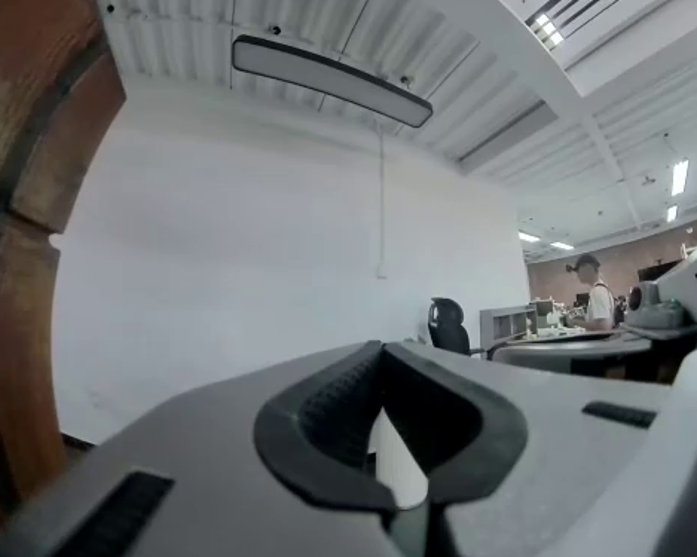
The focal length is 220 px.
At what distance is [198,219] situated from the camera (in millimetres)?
1180

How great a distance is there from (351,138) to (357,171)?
339 mm

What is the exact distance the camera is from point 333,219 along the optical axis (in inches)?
57.10

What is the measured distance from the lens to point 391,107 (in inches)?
42.89

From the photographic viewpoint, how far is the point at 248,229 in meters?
1.27

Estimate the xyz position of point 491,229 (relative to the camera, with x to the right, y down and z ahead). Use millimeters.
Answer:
(1470, -470, 1987)

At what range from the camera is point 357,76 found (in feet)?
2.96

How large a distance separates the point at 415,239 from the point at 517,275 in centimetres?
138.2

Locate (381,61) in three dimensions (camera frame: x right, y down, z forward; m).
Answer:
(0.173, -1.467, 1.082)

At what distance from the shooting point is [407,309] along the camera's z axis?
150.9cm

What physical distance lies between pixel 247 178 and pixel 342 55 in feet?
3.48

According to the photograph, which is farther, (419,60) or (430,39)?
(419,60)

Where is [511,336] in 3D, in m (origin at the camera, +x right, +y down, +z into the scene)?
(1.401, 0.569, 1.672)

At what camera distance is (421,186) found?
1.77 m

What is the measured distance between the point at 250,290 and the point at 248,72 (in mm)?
1217

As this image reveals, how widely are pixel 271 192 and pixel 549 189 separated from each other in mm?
3196

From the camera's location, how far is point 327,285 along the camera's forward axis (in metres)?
1.36

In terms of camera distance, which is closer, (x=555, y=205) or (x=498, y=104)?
(x=498, y=104)

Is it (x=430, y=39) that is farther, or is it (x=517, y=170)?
(x=517, y=170)

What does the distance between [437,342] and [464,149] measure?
188.2 cm

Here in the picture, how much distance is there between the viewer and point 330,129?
1.57 metres

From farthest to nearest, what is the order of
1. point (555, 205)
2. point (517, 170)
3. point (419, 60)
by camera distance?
point (555, 205) → point (517, 170) → point (419, 60)

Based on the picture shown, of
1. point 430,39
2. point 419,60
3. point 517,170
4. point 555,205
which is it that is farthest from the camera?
point 555,205
